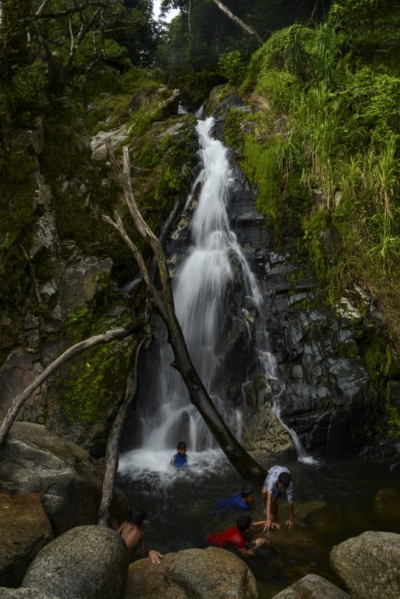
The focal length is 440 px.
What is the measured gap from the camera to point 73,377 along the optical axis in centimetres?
739

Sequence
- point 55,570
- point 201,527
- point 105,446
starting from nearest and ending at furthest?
point 55,570, point 201,527, point 105,446

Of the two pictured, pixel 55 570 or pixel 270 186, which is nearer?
pixel 55 570

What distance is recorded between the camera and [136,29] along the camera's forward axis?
769 inches

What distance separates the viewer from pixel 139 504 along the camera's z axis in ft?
20.5

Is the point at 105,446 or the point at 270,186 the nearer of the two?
the point at 105,446

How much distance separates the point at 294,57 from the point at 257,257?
5.92m

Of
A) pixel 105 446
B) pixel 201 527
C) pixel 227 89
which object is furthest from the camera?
pixel 227 89

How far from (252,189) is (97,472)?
786 centimetres

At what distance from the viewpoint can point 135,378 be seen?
6.70 meters

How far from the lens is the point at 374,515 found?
5.88 meters

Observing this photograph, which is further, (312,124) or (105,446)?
(312,124)

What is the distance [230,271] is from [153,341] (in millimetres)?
2348

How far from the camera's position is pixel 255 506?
6.16 m

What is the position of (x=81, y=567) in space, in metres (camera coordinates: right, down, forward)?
(-1.00, 2.26, 3.70)

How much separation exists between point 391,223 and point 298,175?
104 inches

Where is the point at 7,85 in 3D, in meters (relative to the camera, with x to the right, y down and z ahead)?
(-3.66, -4.07, 8.35)

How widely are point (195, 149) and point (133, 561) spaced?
10556mm

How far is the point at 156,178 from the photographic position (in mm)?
11266

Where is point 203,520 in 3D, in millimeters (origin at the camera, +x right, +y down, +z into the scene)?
(45, 2971, 5906)

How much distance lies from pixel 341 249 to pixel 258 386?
3.50 meters

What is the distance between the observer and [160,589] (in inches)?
163

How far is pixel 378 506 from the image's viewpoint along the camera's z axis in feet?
19.9
